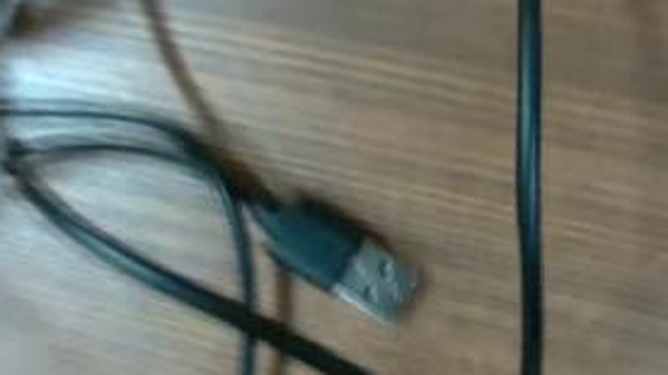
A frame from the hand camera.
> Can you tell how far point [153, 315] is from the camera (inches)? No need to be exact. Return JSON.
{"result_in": 7}
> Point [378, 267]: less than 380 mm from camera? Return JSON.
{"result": true}
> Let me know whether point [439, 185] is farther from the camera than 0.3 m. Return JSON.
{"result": false}
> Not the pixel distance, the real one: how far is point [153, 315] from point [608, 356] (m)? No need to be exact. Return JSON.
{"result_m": 0.09}
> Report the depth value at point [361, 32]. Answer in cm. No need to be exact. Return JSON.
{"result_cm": 16}
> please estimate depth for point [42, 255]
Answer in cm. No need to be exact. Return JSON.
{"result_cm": 17}
